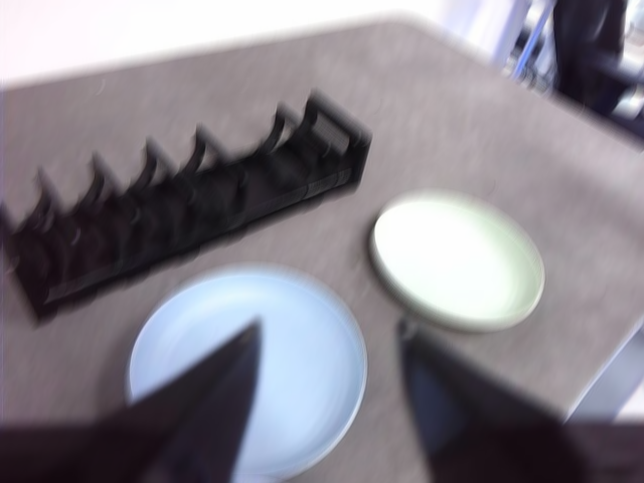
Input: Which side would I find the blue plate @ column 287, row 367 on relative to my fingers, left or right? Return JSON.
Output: {"result": "left"}
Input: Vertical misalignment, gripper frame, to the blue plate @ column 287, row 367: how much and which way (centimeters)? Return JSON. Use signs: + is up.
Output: {"up_cm": -18}
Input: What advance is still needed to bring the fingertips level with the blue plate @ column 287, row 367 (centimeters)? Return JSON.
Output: {"result_cm": 24}
